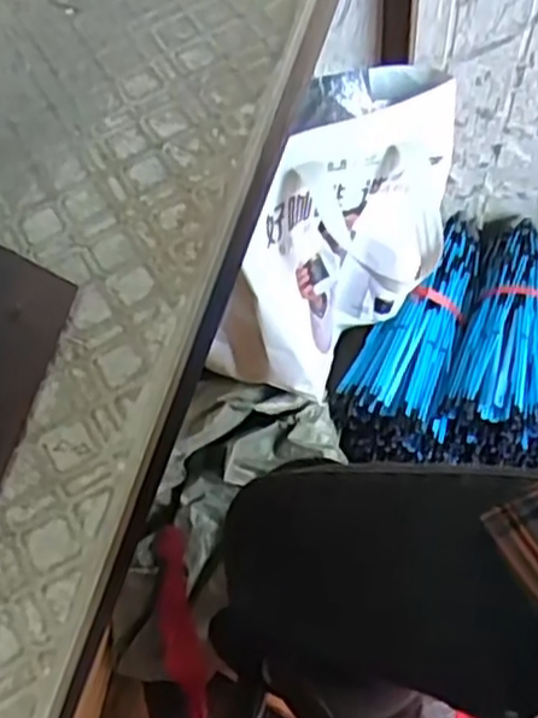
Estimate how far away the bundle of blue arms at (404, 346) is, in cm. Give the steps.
Edge pixels: (452, 217), (389, 462)
True size ≈ 31.8 cm
Apparent size = √((452 - 389)² + (462 - 217)²) = 253 px
Focal length ≈ 810 px
Distance = focal length × true size / apparent size = 810 × 31.8 / 253 = 101.8 cm
